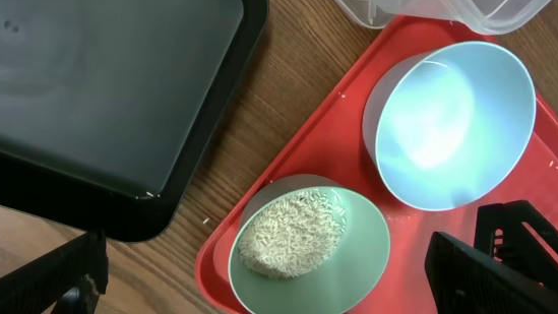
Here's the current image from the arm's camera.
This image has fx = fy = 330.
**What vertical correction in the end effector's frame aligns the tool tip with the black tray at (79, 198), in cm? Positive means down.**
6.7

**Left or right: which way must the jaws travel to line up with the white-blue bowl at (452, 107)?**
right

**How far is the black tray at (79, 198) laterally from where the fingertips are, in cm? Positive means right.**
-12.9

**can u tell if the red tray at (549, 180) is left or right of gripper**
right

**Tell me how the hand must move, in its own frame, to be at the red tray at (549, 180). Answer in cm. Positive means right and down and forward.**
[26.6, 10.5, 18.8]

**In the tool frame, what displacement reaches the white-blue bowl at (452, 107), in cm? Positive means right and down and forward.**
[14.8, 2.6, 17.6]

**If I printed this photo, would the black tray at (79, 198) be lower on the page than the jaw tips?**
no

